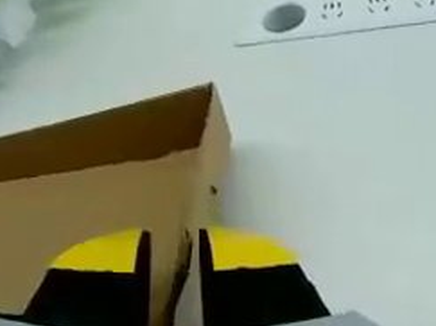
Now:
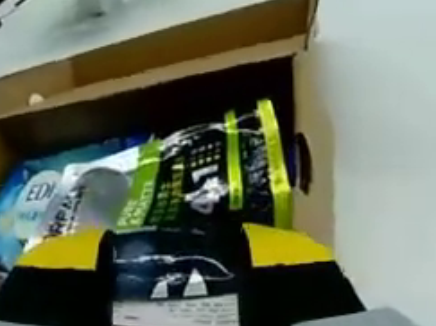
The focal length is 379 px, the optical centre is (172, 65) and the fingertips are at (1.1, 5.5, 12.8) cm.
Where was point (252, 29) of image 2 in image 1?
[135, 136]
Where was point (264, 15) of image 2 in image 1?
[156, 117]
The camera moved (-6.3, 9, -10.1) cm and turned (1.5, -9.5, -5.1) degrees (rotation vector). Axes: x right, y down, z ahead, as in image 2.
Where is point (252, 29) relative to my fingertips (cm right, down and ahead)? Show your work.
Same point in image 1: (135, 136)
Lens distortion: small
Corrected for the turn = (135, 136) rotated by (-1.5, 9.5, 5.1) degrees = (191, 145)
Disparity in y = 145 - 29 = 116 px
Pixels from centre = 145 - 65 = 80 px
Depth = (focal length × move down - pixels from centre × move ahead) / disparity = (379 × 9 - 80 × (-10.1)) / 116 = (3411 - (-808)) / 116 = 4219 / 116 = 36.4 cm
Right of the camera = (x - centre x) × depth / focal length = (252 - 172) × 36.4 / 379 = 7.7 cm
Down from the camera = (y - centre y) × depth / focal length = (29 - 65) × 36.4 / 379 = -3.5 cm
From the fingertips = (right, down, depth) - fingertips = (7.7, -3.5, 36.4) - (1.1, 5.5, 12.8) = (6.6, -9.0, 23.6) cm
Is that point where the fingertips would close? no
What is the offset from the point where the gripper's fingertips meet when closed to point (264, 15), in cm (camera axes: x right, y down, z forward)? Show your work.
Same point in image 1: (156, 117)
Lens distortion: small
Corrected for the turn = (156, 117) rotated by (-1.5, 9.5, 5.1) degrees = (214, 129)
Disparity in y = 129 - 15 = 114 px
Pixels from centre = 129 - 65 = 64 px
Depth = (focal length × move down - pixels from centre × move ahead) / disparity = (379 × 9 - 64 × (-10.1)) / 114 = (3411 - (-646.4)) / 114 = 4057.4 / 114 = 35.6 cm
Right of the camera ≈ 8.9 cm
Down from the camera ≈ -4.8 cm
From the fingertips = (right, down, depth) - fingertips = (8.9, -4.8, 35.6) - (1.1, 5.5, 12.8) = (7.8, -10.3, 22.8) cm
Is that point where the fingertips would close? no
